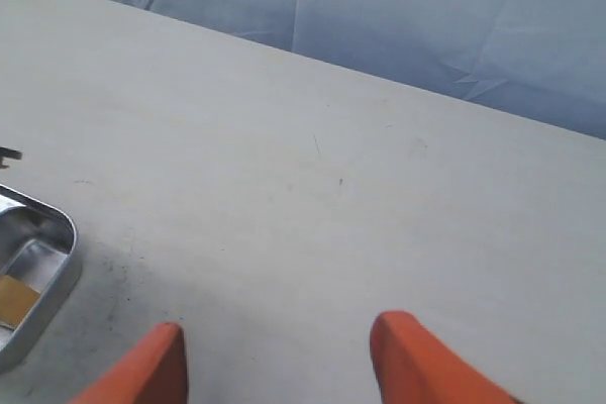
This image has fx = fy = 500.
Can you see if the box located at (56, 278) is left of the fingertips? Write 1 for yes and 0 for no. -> 1
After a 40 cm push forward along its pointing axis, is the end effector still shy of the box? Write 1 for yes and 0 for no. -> 0
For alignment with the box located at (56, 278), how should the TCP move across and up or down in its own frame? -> left 17.8 cm / down 10.9 cm
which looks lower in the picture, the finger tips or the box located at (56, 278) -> the finger tips
